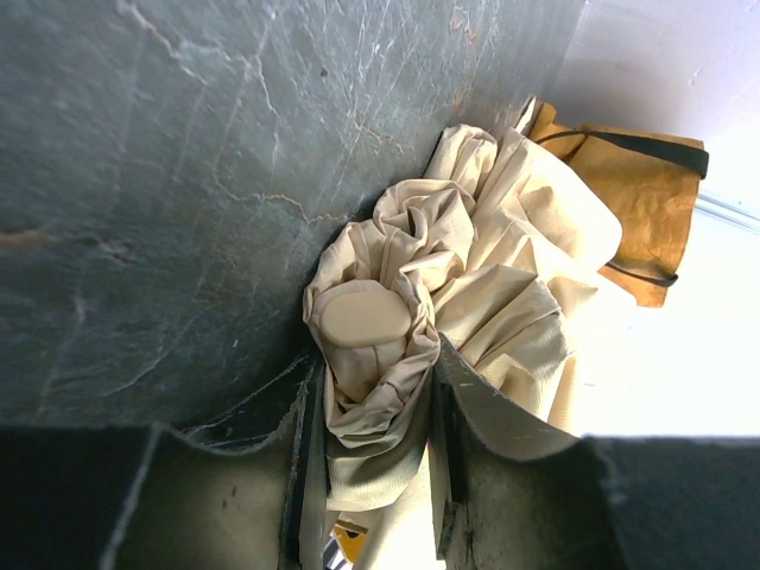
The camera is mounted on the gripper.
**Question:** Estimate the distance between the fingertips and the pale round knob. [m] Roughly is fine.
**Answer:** 0.04 metres

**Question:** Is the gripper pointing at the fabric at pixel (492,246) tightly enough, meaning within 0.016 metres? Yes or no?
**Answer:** no

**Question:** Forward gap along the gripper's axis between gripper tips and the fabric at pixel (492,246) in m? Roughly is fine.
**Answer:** 0.03 metres

